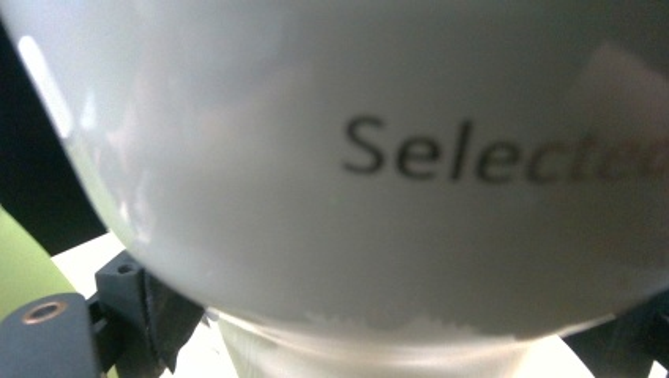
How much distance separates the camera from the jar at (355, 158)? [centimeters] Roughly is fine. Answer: 5
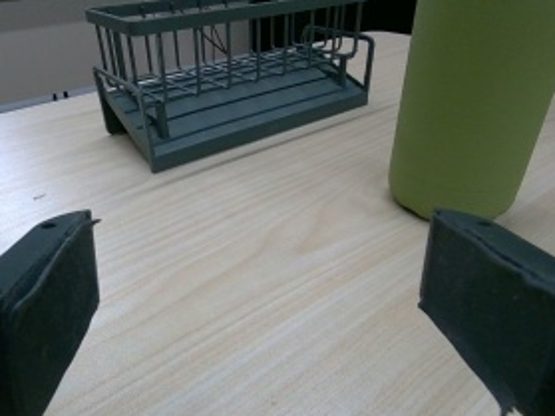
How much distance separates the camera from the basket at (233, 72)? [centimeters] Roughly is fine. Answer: 40
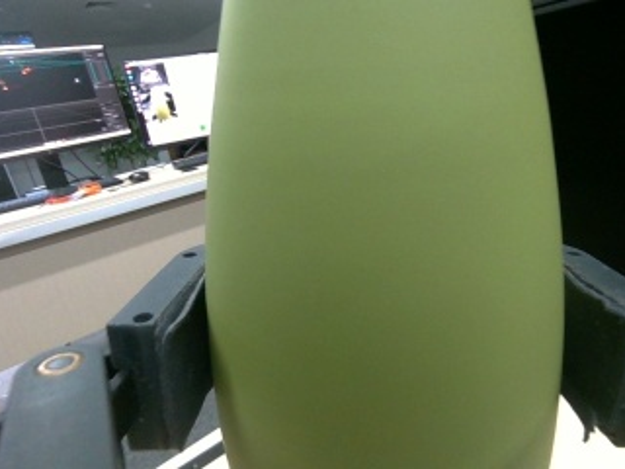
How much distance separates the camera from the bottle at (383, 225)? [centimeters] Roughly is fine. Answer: 6
